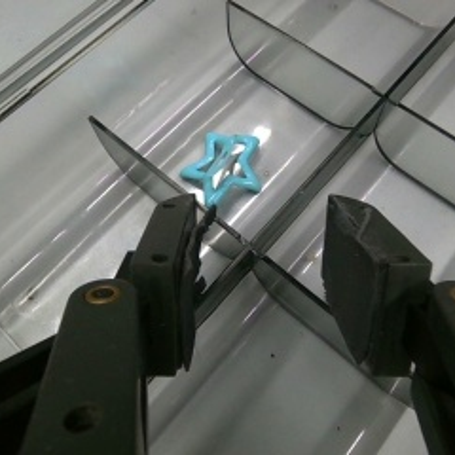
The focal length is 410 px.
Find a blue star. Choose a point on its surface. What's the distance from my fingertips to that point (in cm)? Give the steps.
Where the fingertips would meet: pixel (268, 255), depth ≈ 11.4 cm
Blue star: pixel (215, 171), depth ≈ 13.1 cm
Ahead = object depth − fingertip depth = 13.1 − 11.4 = 1.7 cm
Right of the fingertips ≈ -1.5 cm
Down from the fingertips ≈ -2.5 cm
Total distance = √(ahead² + right² + down²) = √(1.7² + (-1.5)² + (-2.5)²) = 3.4 cm
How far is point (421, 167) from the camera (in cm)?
12.8
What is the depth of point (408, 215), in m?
0.129
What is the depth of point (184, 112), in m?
0.145
